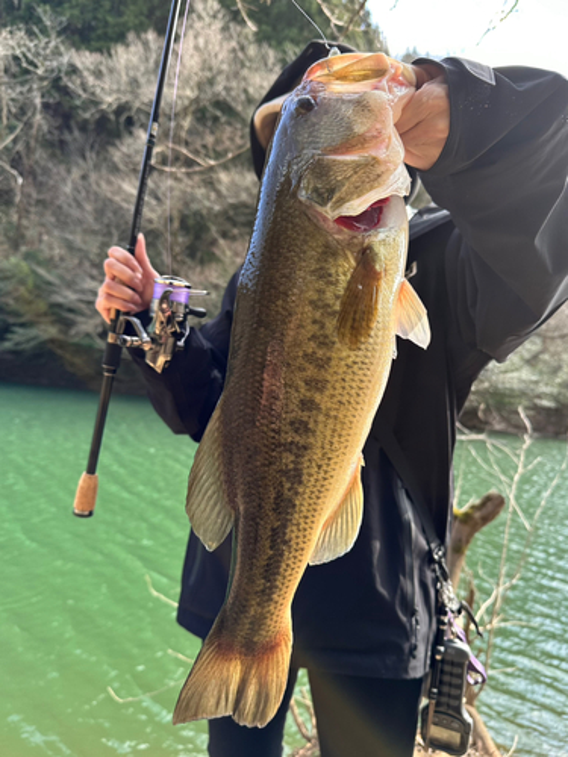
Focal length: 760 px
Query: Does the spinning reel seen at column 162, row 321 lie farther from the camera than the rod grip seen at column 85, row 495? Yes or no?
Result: No
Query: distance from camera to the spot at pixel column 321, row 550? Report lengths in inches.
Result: Approx. 25.4 inches
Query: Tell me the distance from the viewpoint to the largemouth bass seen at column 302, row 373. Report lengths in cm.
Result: Approx. 62.1 centimeters
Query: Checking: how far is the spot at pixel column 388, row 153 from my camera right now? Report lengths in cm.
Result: Approx. 59.9 centimeters
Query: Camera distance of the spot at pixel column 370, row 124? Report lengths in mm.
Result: Approx. 598 millimeters
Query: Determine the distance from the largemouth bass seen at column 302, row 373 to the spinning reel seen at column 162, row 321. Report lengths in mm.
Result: Approx. 250 millimeters
